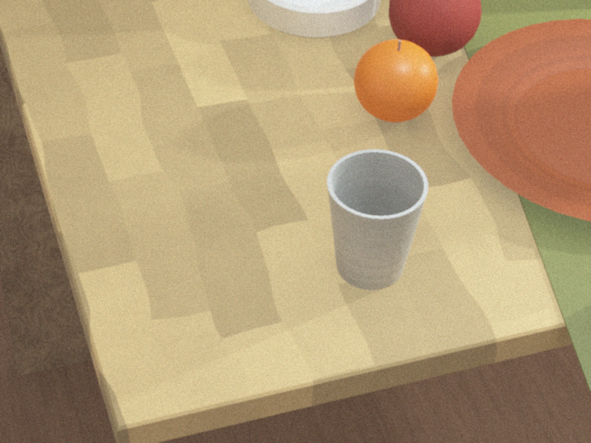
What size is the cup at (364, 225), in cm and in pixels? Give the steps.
True size ≈ 10.5 cm
Opposite edges: (347, 282), (388, 150)
Apparent size = √((388 − 347)² + (282 − 150)²) = 138 px
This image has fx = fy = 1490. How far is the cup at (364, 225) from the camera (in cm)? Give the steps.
Distance = focal length × true size ÷ apparent size = 1490 × 10.5 ÷ 138 = 113.4 cm
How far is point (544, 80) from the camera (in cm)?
131.0
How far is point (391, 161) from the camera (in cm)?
111.8
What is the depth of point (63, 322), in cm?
218.1
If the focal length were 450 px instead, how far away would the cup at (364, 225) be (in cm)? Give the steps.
Distance = focal length × true size ÷ apparent size = 450 × 10.5 ÷ 138 = 34.2 cm
